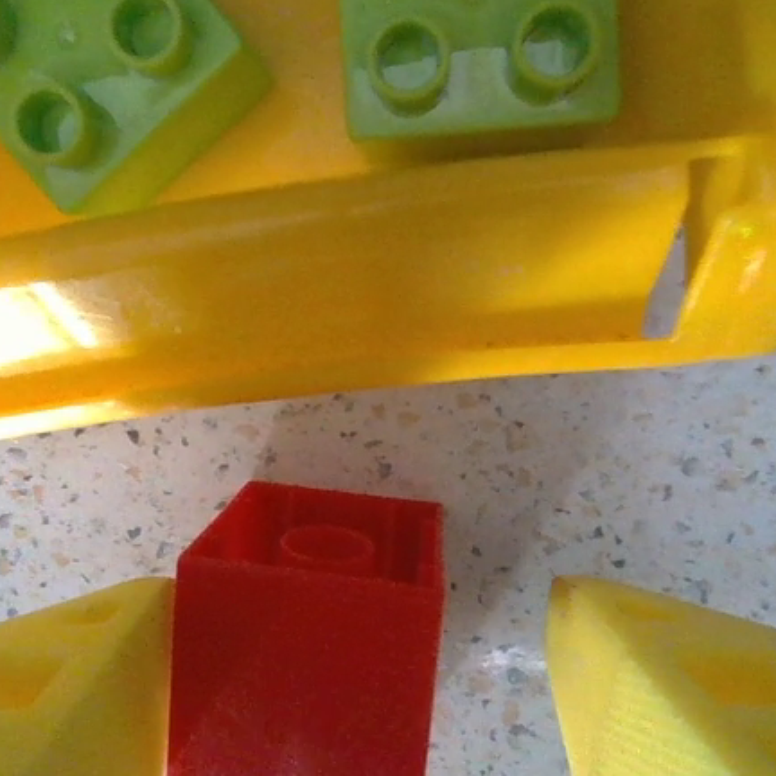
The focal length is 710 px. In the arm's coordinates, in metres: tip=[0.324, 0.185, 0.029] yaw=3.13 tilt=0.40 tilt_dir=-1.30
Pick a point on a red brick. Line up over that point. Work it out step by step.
Red brick: at (306, 651)
Where the gripper would land: (363, 613)
Error right in the picture ≈ -0.005 m
Error up in the picture ≈ 0.003 m
Picture right, in the arm's axes = (cos(yaw), sin(yaw)) = (cos(3.13), sin(3.13)) = (-1.000, 0.012)
Picture up, in the arm's axes = (-sin(yaw), cos(yaw)) = (-0.012, -1.000)
Move = error right × picture right + error up × picture up = -0.005 × (-1.000, 0.012) + 0.003 × (-0.012, -1.000) = (0.005, -0.003) m
Goal = tip + move = (0.324, 0.185) + (0.005, -0.003) = (0.329, 0.182) m
Distance to move = √(0.005² + (-0.003)²) = 0.006 m
Lined up before moving (within 0.02 m)? 0.006 < 0.02, so yes
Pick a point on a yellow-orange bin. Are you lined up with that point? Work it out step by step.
Yellow-orange bin: at (315, 273)
Where the gripper would land: (363, 613)
Error right in the picture ≈ -0.002 m
Error up in the picture ≈ 0.044 m
Picture right, in the arm's axes = (cos(yaw), sin(yaw)) = (cos(3.13), sin(3.13)) = (-1.000, 0.012)
Picture up, in the arm's axes = (-sin(yaw), cos(yaw)) = (-0.012, -1.000)
Move = error right × picture right + error up × picture up = -0.002 × (-1.000, 0.012) + 0.044 × (-0.012, -1.000) = (0.001, -0.044) m
Goal = tip + move = (0.324, 0.185) + (0.001, -0.044) = (0.325, 0.141) m
Distance to move = √(0.001² + (-0.044)²) = 0.044 m
Lined up (within 0.02 m)? 0.044 ≥ 0.02, so no
